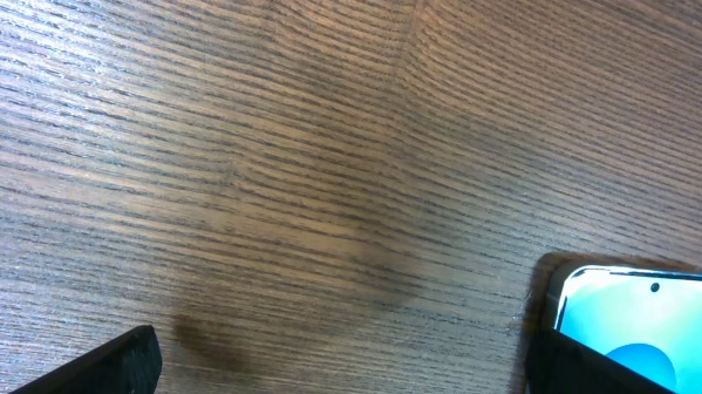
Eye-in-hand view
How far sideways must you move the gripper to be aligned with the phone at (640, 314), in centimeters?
It's 10.1 cm to the right.
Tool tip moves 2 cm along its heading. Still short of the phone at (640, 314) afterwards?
yes
